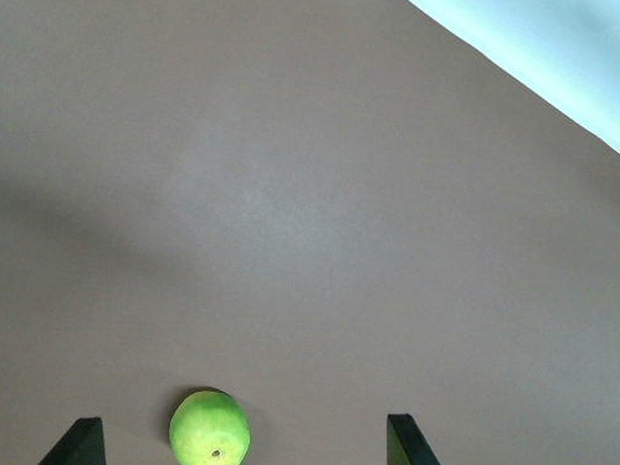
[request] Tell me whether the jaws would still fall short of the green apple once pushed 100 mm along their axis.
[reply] yes
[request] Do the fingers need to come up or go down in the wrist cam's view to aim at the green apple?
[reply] down
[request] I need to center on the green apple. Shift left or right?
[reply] left
